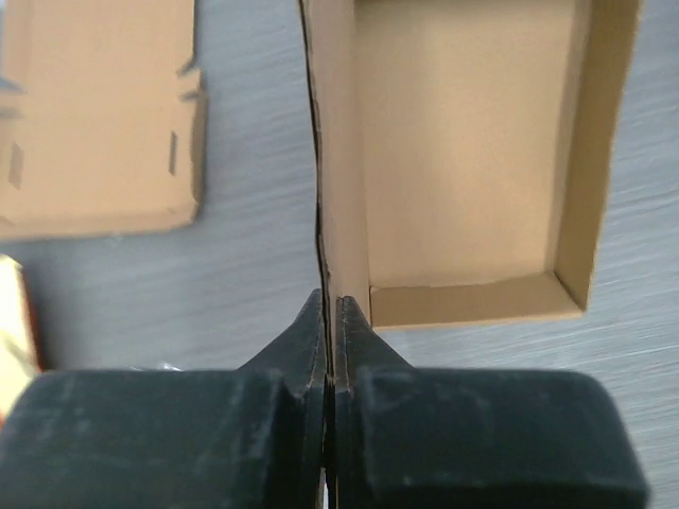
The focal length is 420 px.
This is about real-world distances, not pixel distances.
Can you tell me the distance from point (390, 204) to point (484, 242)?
3.55 inches

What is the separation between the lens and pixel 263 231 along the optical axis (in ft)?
1.442

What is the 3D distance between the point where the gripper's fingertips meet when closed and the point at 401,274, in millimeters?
235

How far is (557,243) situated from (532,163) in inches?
3.12

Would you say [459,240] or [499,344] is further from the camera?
[499,344]

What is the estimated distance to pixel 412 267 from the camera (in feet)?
1.226

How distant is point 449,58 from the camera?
0.292m

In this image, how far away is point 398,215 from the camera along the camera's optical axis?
13.81 inches

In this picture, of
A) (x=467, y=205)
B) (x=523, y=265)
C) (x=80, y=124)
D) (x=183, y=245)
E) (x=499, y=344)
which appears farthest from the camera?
(x=80, y=124)

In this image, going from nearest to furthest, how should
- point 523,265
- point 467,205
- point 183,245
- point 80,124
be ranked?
point 467,205, point 523,265, point 183,245, point 80,124

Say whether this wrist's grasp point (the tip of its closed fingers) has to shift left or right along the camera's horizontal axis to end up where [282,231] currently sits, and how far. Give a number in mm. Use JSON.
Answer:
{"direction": "left", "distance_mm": 59}

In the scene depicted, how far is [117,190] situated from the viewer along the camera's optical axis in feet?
1.520

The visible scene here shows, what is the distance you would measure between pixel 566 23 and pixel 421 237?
18.3cm

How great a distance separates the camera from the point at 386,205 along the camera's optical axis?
13.64 inches

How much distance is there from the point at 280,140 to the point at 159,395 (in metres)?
0.441

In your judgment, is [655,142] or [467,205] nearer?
[467,205]

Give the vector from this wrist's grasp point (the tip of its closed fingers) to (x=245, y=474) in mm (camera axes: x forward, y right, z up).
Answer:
(-117, -5, 1)

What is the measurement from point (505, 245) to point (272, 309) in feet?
0.766

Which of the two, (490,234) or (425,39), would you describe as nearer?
(425,39)

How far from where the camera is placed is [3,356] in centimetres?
39.6

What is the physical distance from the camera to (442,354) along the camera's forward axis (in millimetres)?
404

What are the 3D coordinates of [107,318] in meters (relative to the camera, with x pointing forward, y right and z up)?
(0.446, -0.253, -0.070)

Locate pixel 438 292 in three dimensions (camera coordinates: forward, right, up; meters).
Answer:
(0.376, 0.088, -0.034)

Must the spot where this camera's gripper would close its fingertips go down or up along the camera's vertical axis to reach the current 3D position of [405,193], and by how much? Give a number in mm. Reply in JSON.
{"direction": "up", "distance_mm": 68}

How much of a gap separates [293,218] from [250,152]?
0.090 meters

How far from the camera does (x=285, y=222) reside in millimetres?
438

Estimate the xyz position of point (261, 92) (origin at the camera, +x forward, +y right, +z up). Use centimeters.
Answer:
(46.0, -8.9, 17.9)
